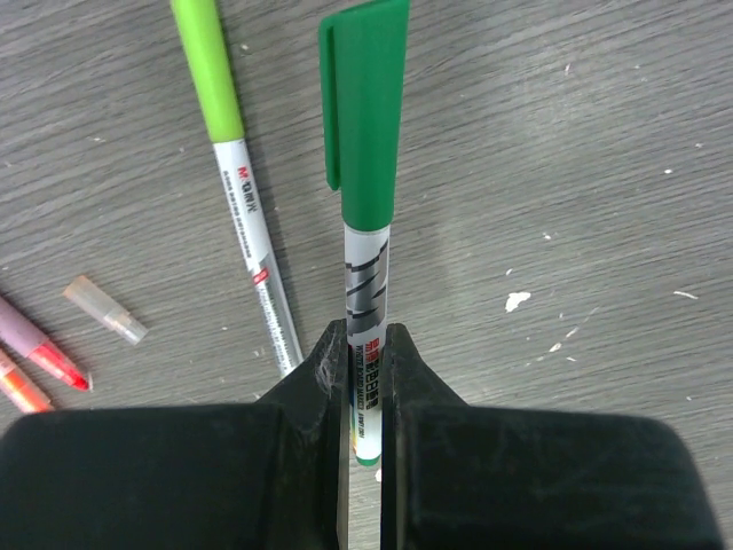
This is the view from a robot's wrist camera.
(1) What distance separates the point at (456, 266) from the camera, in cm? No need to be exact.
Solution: The depth is 17 cm.
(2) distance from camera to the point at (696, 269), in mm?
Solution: Approximately 167 mm.
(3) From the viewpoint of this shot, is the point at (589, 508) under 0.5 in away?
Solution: no
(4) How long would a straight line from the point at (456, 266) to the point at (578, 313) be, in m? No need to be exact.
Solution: That's roughly 0.05 m.
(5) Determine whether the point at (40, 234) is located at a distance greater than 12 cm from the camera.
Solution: yes
